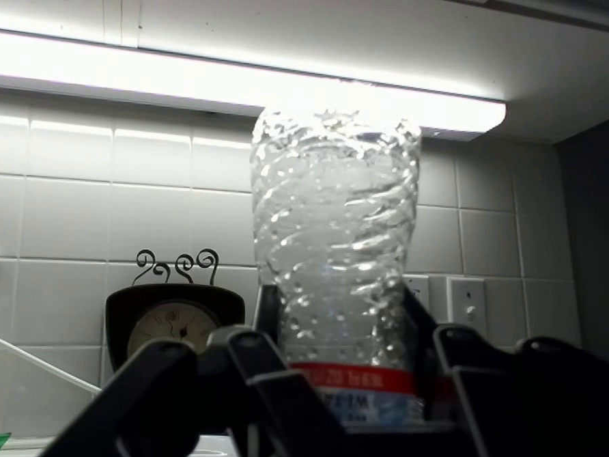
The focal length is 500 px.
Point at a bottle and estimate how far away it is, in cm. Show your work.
Location: (334, 156)
Edges: (257, 265), (403, 266)
Size in pixels = √((403 − 257)² + (266 − 265)²) = 146 px
Real size ≈ 4.3 cm
Distance = focal length × real size / size in pixels = 500 × 4.3 / 146 = 14.7 cm
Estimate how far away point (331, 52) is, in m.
0.67
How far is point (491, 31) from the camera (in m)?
0.64
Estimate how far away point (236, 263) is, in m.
0.75
